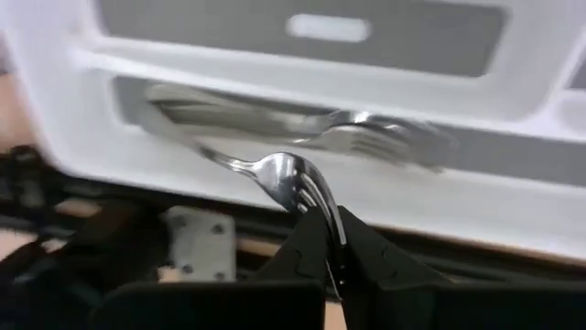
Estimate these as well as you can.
**which of point (372,196) and point (173,206) does the camera see from farther away
Reply in plain English.**
Point (173,206) is the more distant one.

**How big is the depth gap between point (21,229) and point (102,120) (millimeters)? Reply in plain English.**
That's about 59 millimeters.

**Where along the depth axis is point (427,48), counting from the camera (millimeters)? Reply in plain English.**
I'd say 157 millimeters.

**Quick one: depth of point (27,215) (millimeters)? Reply in plain English.**
It's about 248 millimeters away.

**Estimate depth: point (49,80). Answer in millimeters. Reply in plain English.**
169 millimeters or so.

